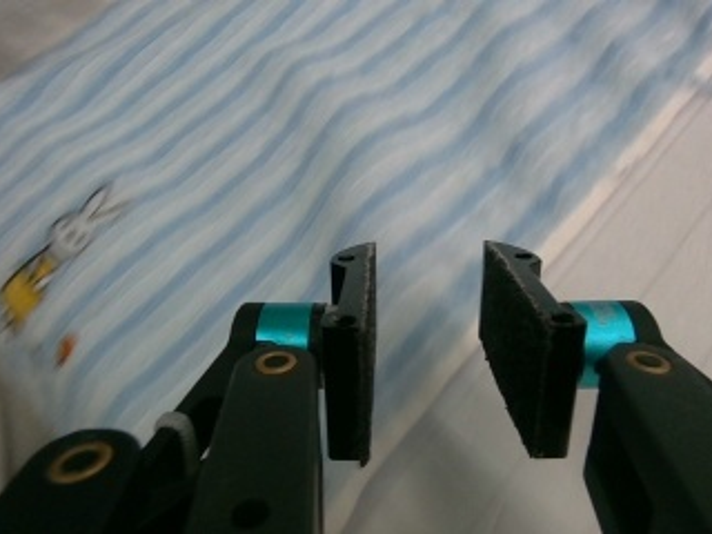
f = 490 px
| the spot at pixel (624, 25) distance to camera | 0.18 meters |
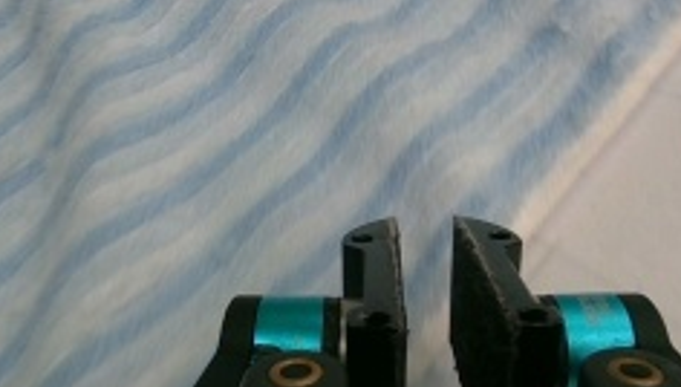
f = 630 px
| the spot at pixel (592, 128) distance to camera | 0.16 meters |
